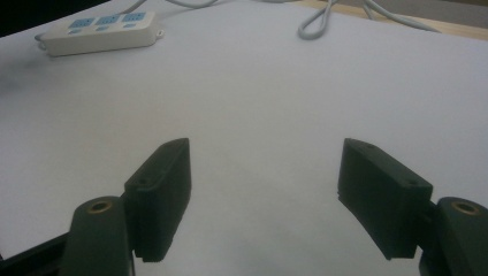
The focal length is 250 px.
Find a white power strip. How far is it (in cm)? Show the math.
Position in the image: (115, 31)
Opposite edges: (40, 40), (160, 27)
Size in pixels = √((160 − 40)² + (40 − 27)²) = 121 px
Physical size ≈ 17.2 cm
Distance from the camera = focal length × physical size ÷ size in pixels = 250 × 17.2 ÷ 121 = 35.5 cm
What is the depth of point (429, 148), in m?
0.214
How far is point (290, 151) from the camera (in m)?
0.221
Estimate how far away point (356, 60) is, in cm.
31.2
